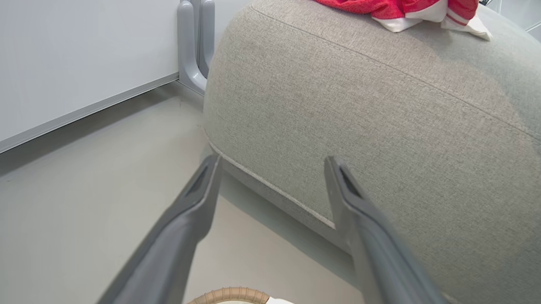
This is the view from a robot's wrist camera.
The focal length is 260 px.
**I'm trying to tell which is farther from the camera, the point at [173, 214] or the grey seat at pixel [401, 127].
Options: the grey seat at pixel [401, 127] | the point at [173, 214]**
the grey seat at pixel [401, 127]

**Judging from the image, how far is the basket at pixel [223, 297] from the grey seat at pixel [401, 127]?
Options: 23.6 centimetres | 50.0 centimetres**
23.6 centimetres

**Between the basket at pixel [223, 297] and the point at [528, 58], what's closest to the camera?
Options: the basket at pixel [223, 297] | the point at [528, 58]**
the basket at pixel [223, 297]

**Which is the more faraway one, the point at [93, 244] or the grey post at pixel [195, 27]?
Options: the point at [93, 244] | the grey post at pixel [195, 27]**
the grey post at pixel [195, 27]

